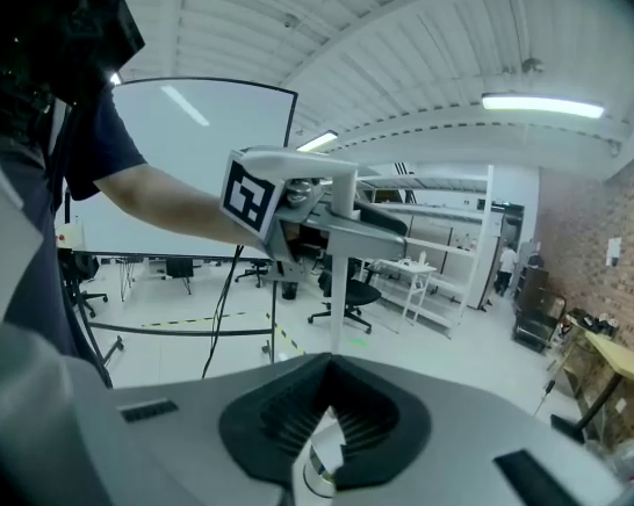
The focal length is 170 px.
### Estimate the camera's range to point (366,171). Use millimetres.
3555 mm

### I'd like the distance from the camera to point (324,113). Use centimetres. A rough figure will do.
253 cm

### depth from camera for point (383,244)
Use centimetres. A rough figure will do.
16 cm

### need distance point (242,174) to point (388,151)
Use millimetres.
3627 mm

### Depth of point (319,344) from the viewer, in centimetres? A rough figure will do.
147 cm

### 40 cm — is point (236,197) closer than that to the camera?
yes

